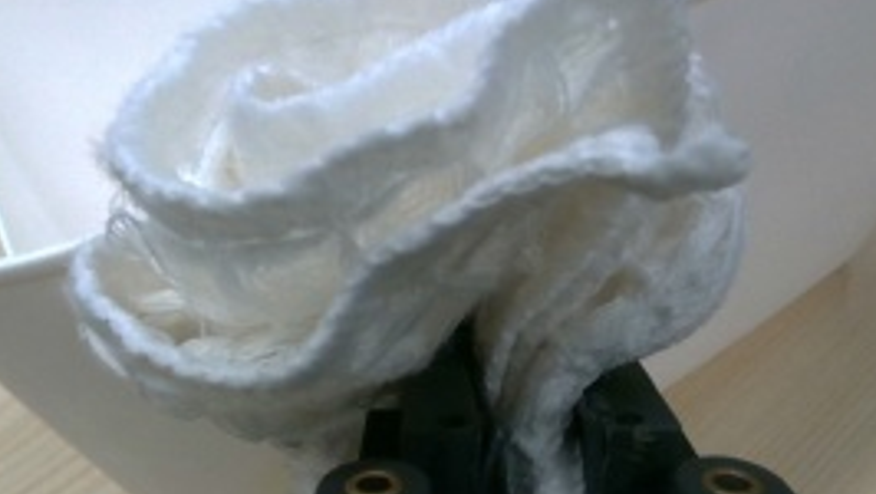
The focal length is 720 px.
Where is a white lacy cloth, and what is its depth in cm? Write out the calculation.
Position in the image: (423, 149)
Opposite edges: (102, 235), (691, 331)
Span in pixels = √((691 - 102)² + (331 - 235)²) = 597 px
True span ≈ 7.3 cm
Depth = focal length · true span / span in pixels = 720 · 7.3 / 597 = 8.8 cm
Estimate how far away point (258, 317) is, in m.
0.090
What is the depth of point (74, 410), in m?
0.096
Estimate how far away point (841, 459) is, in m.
0.213
